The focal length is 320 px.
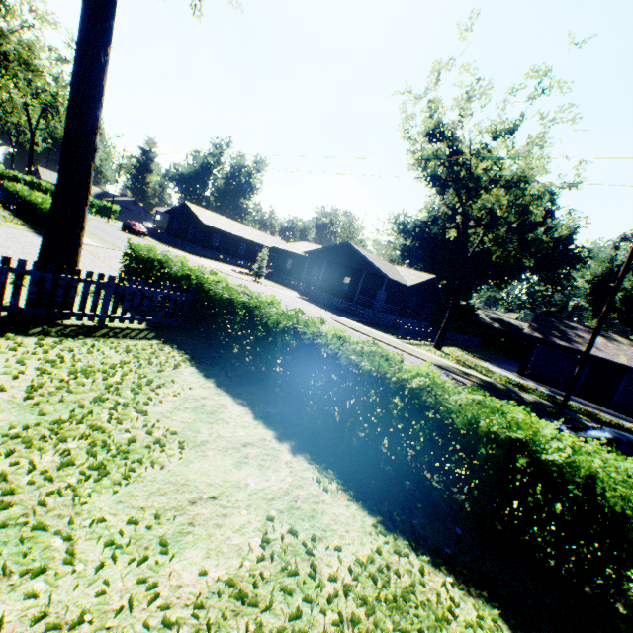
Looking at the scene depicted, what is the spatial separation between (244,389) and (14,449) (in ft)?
12.7

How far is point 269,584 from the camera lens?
9.72 ft

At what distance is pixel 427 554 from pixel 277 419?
315 cm

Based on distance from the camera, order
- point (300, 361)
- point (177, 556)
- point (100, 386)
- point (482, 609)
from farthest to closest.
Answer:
1. point (300, 361)
2. point (100, 386)
3. point (482, 609)
4. point (177, 556)

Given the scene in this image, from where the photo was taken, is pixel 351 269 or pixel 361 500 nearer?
pixel 361 500

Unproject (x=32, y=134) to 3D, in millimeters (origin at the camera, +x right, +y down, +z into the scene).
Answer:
(-54608, -35044, 60781)

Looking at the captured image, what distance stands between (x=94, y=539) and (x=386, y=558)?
118 inches

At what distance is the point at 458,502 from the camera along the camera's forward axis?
474cm

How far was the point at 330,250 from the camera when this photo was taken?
33625 mm

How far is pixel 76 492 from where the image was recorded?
319 cm

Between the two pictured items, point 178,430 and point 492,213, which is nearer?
point 178,430

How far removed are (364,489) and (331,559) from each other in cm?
139

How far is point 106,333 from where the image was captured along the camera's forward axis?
730cm

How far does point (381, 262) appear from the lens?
34250mm

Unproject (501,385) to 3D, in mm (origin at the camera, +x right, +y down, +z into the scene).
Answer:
(10574, 3920, 18047)

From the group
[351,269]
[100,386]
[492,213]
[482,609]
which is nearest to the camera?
[482,609]

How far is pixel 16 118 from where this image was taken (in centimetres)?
7100

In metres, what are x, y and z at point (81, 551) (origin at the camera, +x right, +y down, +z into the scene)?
(-2.02, 2.02, 2.72)

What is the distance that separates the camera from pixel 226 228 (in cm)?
4734

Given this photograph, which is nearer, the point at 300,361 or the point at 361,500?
the point at 361,500

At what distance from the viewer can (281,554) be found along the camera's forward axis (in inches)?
127

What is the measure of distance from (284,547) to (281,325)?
14.5ft

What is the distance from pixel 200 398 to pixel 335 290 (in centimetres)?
3361
